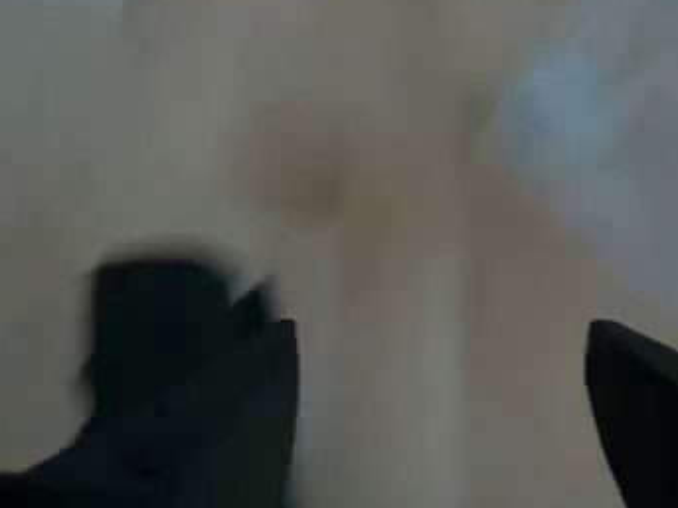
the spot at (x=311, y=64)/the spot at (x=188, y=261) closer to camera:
the spot at (x=188, y=261)
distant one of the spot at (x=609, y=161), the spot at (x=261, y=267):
the spot at (x=609, y=161)
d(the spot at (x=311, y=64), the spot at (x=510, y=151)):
8.2 cm
